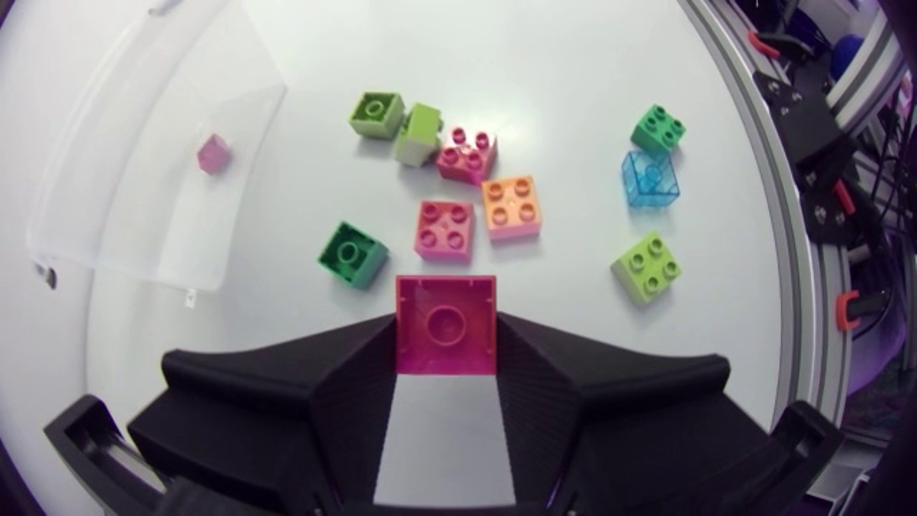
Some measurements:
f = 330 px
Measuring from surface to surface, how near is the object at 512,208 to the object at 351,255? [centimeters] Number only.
6
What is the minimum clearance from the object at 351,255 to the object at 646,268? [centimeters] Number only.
14
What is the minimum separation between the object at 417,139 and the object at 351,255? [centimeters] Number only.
6
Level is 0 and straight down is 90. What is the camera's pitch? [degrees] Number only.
73
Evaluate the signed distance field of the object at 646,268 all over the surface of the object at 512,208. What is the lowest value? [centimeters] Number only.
5
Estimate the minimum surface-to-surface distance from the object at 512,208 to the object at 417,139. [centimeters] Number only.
4
